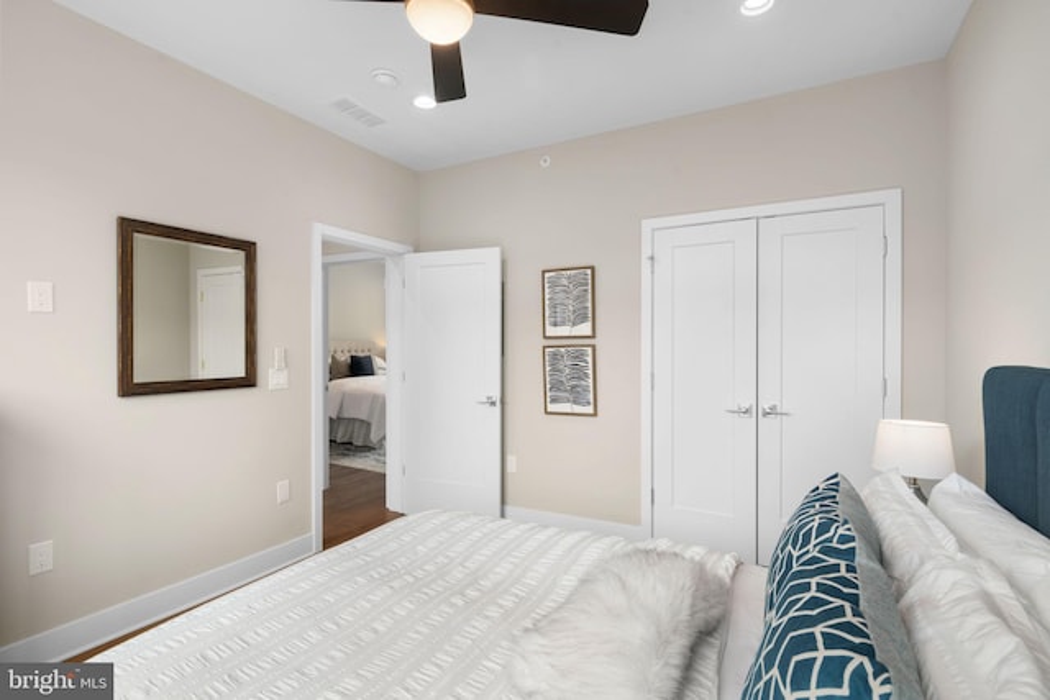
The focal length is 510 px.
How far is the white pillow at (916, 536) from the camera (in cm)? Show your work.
Endpoints: (876, 475), (926, 563)
Actual span ≈ 23.4 cm
Span in pixels = √((926 − 876)² + (563 − 475)²) = 101 px
Distance from the camera = focal length × actual span ÷ span in pixels = 510 × 23.4 ÷ 101 = 118.2 cm
